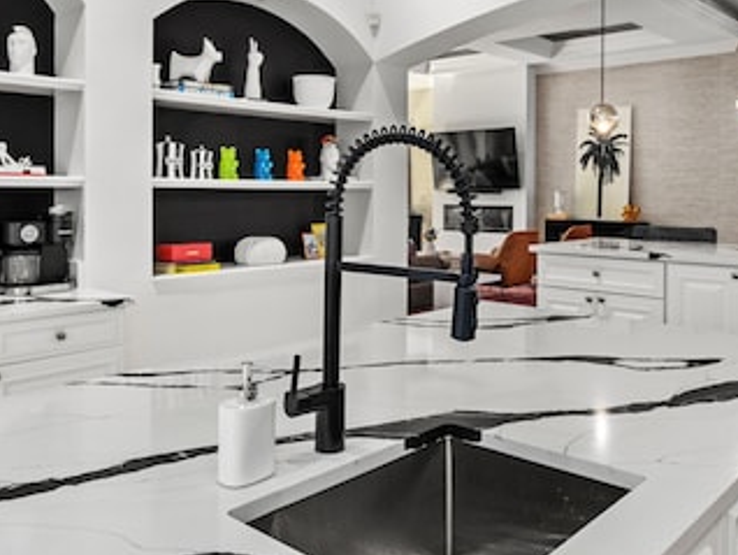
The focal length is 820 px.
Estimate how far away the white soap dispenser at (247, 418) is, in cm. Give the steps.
Edge pixels: (249, 363), (245, 487)
True size ≈ 17.1 cm
Size in the image = sqrt((249 - 245)^2 + (487 - 363)^2) = 124 px
Distance from the camera = focal length * true size / size in the image = 820 * 17.1 / 124 = 113.1 cm
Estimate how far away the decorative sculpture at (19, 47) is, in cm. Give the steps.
Edge pixels: (22, 25), (22, 75)
True size ≈ 20.4 cm
Size in the image = 75 - 25 = 50 px
Distance from the camera = focal length * true size / size in the image = 820 * 20.4 / 50 = 334.6 cm
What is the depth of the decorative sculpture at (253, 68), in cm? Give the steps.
Edge pixels: (255, 38), (251, 100)
True size ≈ 32.0 cm
Size in the image = sqrt((255 - 251)^2 + (100 - 38)^2) = 62 px
Distance from the camera = focal length * true size / size in the image = 820 * 32.0 / 62 = 423.2 cm
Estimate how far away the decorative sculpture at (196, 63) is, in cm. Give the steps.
Edge pixels: (168, 59), (222, 59)
True size ≈ 26.1 cm
Size in the image = 222 - 168 = 54 px
Distance from the camera = focal length * true size / size in the image = 820 * 26.1 / 54 = 396.3 cm
